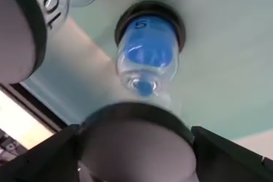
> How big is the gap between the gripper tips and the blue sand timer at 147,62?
I'd put it at 4 cm.
